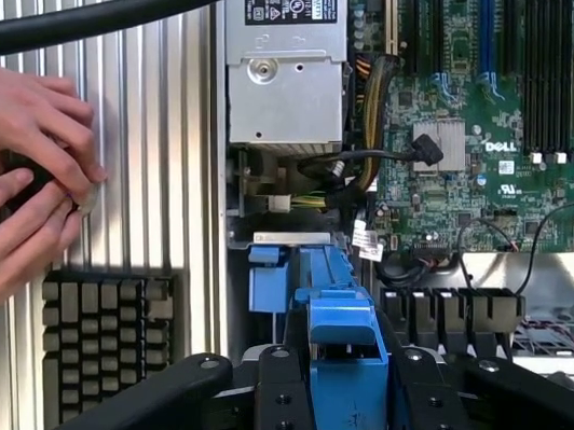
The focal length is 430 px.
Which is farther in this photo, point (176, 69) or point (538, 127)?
point (176, 69)

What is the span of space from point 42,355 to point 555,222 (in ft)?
1.68

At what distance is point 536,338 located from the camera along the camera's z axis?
12.80 inches

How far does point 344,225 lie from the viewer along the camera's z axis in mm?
334

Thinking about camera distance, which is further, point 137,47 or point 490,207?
point 137,47

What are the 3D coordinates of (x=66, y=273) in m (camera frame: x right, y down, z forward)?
(-0.212, 0.056, 0.417)

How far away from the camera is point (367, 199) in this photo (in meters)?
0.33

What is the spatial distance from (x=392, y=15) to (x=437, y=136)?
0.11m

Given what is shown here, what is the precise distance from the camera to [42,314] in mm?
402

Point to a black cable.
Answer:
[123, 13]

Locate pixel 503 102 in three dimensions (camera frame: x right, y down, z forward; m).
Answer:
(0.190, -0.099, 0.362)

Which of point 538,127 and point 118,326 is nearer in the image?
point 538,127

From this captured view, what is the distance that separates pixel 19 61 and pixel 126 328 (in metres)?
0.28

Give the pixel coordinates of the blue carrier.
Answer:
(346,361)

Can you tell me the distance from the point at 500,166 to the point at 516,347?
15.4 centimetres

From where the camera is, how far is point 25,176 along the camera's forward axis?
356mm

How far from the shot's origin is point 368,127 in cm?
29.5

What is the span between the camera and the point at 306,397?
8.8 cm

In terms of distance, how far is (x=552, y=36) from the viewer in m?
0.35
